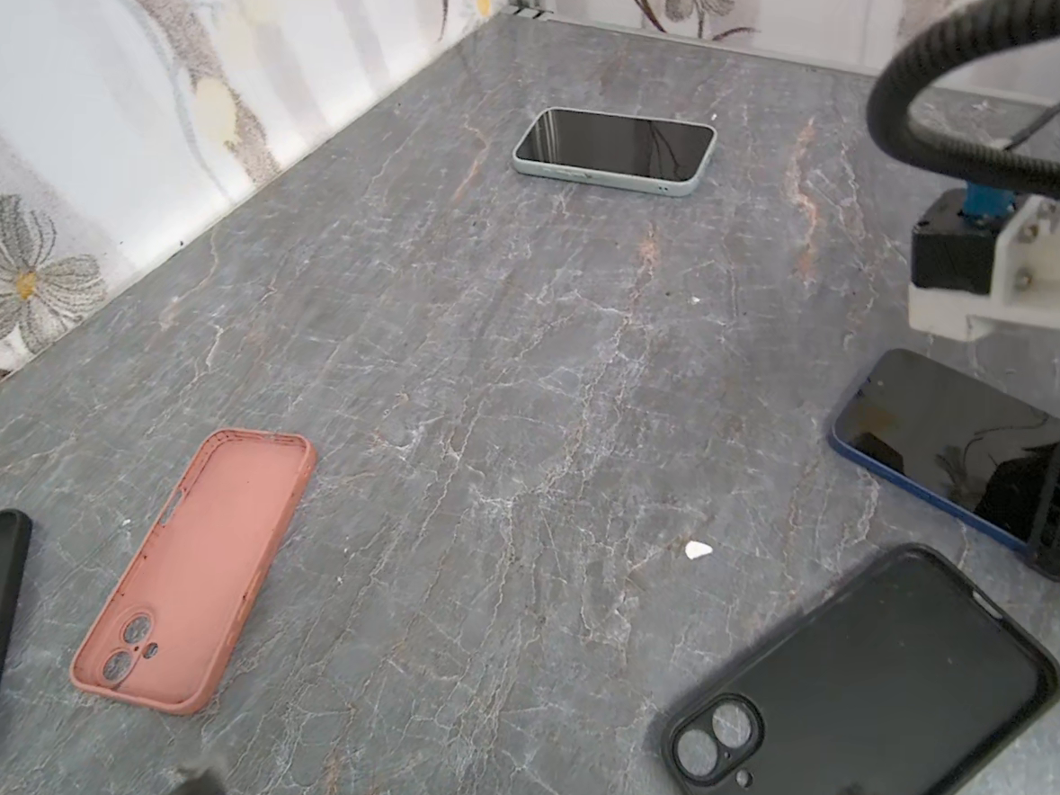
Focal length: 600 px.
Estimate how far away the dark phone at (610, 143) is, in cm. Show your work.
Real span ≈ 14.5 cm
Edges: (526, 133), (705, 155)
Span in the image = √((705 - 526)² + (155 - 133)²) = 180 px
Distance = focal length · real span / span in the image = 600 · 14.5 / 180 = 48.3 cm
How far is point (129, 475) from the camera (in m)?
0.37
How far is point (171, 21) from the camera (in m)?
0.48
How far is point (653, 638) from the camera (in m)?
0.27
